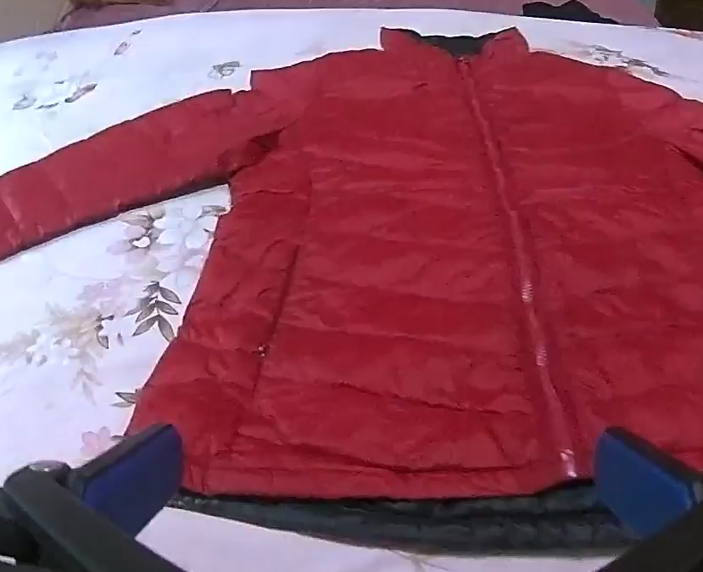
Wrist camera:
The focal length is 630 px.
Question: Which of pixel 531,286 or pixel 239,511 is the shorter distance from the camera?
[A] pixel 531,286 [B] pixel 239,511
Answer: [B] pixel 239,511

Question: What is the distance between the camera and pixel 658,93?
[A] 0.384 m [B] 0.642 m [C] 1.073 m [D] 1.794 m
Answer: [B] 0.642 m

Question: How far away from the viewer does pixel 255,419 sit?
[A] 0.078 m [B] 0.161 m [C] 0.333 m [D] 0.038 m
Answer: [C] 0.333 m

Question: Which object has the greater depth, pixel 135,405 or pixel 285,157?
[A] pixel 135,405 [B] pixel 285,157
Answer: [B] pixel 285,157

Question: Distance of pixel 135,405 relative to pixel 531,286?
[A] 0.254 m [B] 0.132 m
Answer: [A] 0.254 m

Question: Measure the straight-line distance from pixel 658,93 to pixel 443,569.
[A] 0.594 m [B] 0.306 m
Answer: [A] 0.594 m

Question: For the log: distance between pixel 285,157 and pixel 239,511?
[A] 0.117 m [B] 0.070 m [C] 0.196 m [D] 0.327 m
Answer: [D] 0.327 m

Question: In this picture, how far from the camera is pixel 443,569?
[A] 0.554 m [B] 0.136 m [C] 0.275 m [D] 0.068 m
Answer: [C] 0.275 m

